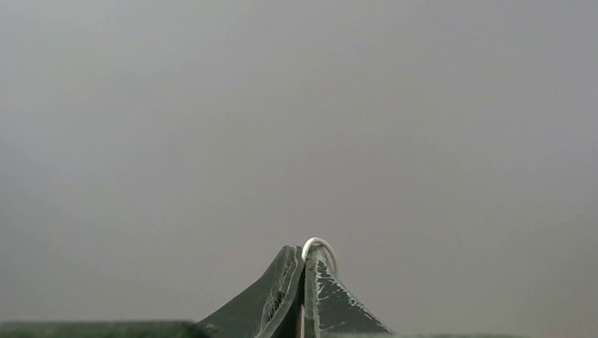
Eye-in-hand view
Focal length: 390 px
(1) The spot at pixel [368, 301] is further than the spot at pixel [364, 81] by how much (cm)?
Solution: 9.9 cm
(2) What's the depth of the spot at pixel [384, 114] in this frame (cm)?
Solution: 59.8 cm
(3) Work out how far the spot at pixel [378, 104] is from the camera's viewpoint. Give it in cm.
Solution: 59.2 cm
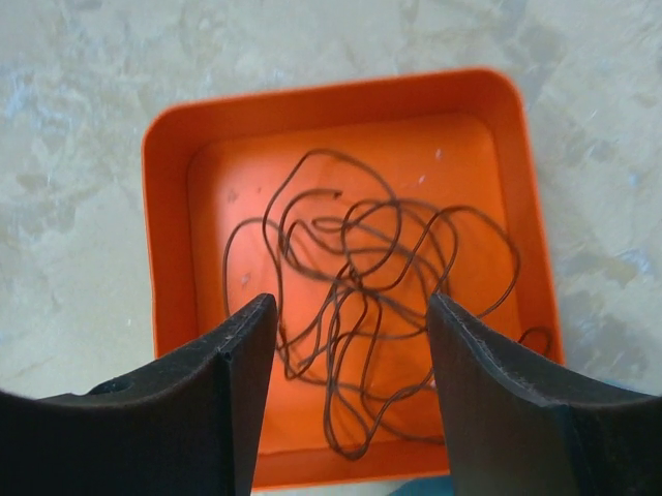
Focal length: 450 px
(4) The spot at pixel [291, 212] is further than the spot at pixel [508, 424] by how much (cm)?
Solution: 19.8 cm
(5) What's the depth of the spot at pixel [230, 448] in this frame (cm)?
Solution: 9.4 cm
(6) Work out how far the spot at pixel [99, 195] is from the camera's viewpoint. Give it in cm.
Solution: 28.2 cm
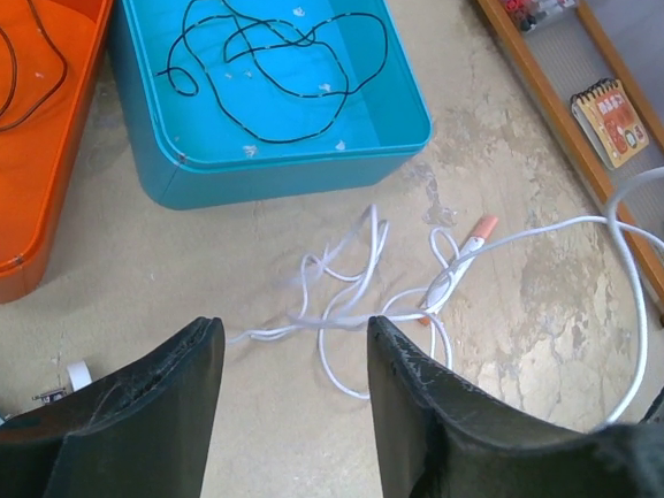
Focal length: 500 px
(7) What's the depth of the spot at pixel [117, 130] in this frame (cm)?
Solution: 28.9 cm
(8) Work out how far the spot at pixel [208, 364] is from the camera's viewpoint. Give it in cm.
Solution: 12.4 cm
